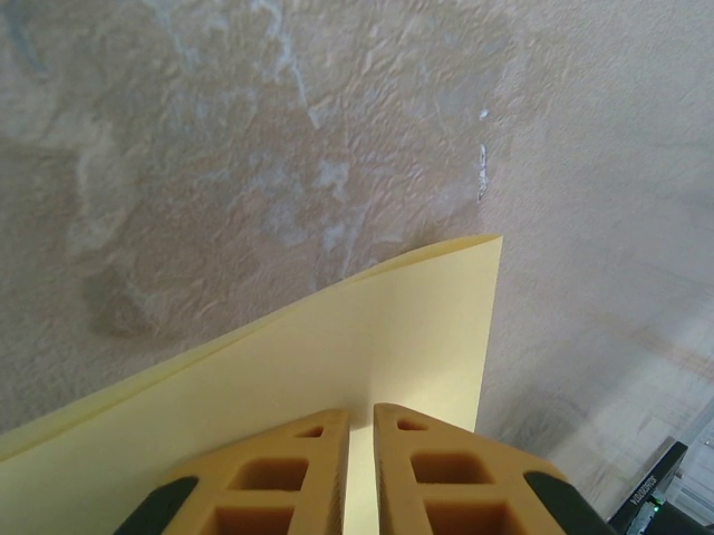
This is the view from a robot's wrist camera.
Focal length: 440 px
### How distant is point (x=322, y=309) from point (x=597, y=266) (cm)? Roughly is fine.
11 cm

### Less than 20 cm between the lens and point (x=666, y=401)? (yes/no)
no

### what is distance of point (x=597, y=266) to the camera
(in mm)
146 mm

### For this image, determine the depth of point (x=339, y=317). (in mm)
81 mm

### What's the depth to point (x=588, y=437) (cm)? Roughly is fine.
22 cm

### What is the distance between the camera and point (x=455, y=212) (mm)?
89 mm

